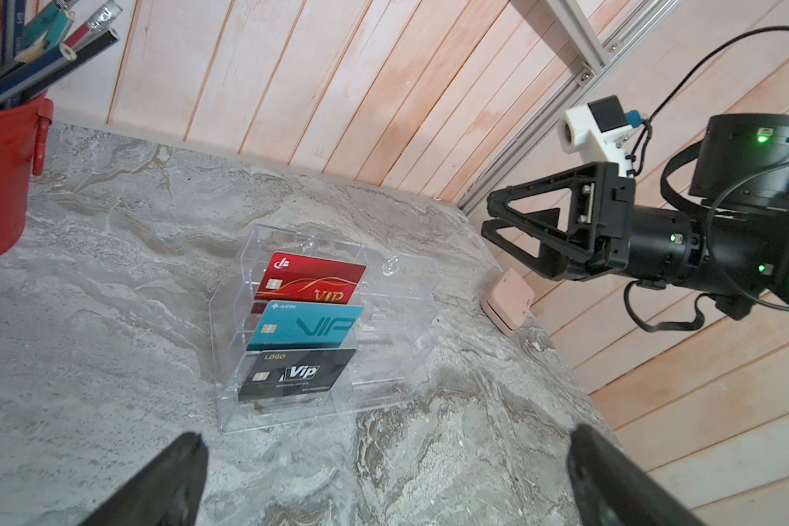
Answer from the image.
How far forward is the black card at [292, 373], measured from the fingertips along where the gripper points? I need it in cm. 15
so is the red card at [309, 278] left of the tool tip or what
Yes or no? Yes.
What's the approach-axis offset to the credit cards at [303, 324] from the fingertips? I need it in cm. 16
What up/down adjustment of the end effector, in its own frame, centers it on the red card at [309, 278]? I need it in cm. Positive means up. -7
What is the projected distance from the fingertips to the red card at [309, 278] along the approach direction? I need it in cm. 18
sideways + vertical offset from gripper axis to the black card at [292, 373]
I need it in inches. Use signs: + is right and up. [-3, -5]
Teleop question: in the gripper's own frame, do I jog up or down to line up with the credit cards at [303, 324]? down
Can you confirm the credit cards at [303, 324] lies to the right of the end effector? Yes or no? No.
